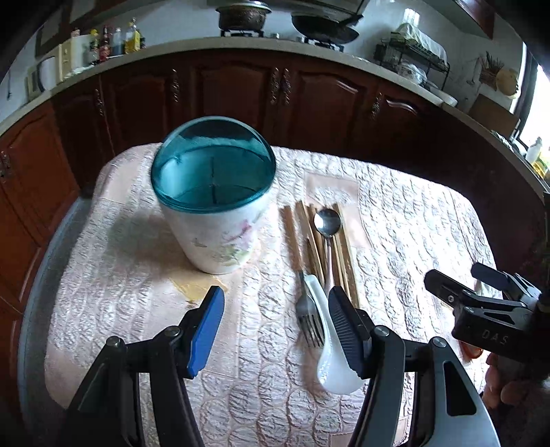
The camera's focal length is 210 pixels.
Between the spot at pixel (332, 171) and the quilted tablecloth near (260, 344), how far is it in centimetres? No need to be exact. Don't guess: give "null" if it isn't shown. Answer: 29
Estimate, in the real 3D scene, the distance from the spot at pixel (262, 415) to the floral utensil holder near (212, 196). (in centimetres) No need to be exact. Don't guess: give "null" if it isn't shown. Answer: 22
